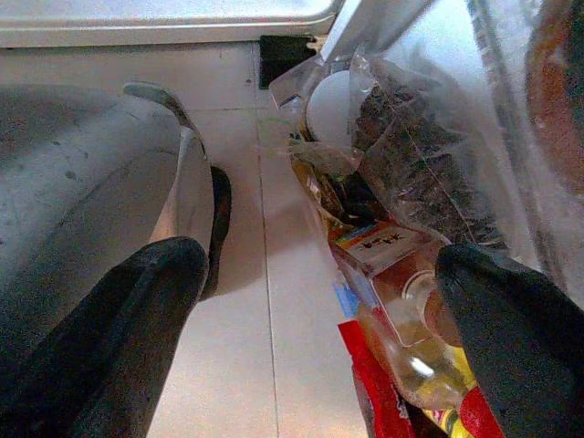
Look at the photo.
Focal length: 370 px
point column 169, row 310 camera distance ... 8.0 cm
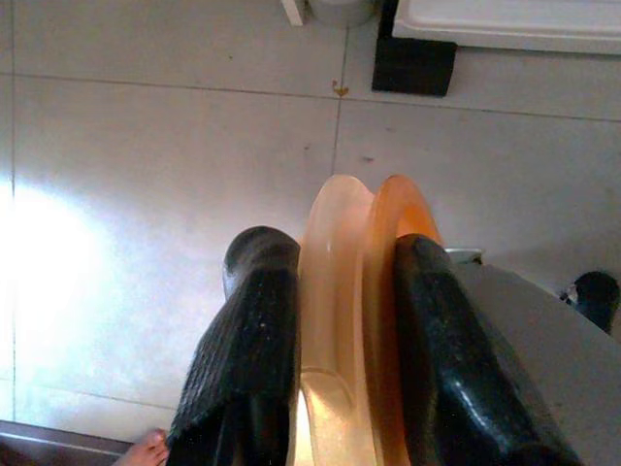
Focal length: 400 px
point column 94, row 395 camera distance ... 78.4 cm
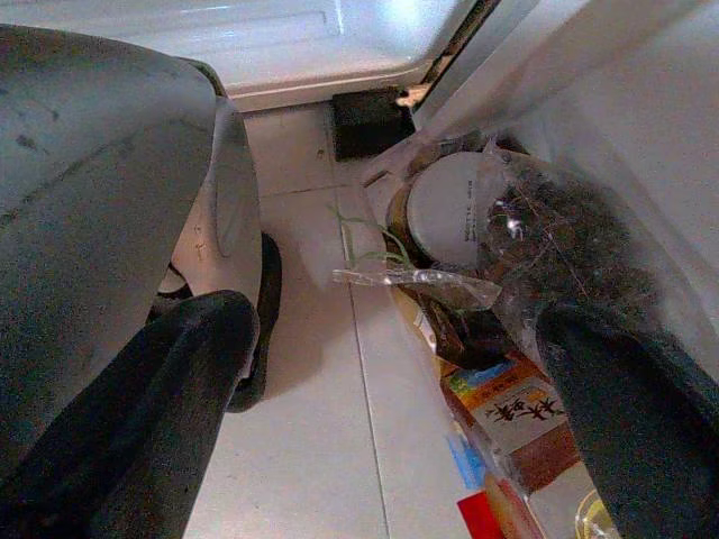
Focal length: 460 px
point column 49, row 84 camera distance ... 10.8 cm
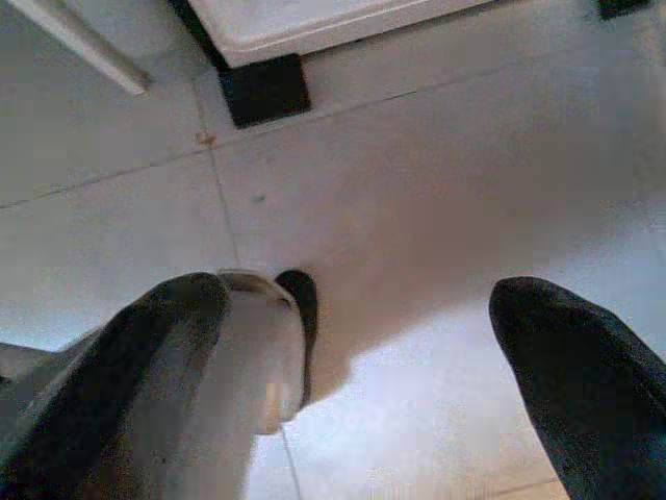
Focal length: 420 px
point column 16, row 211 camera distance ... 62.7 cm
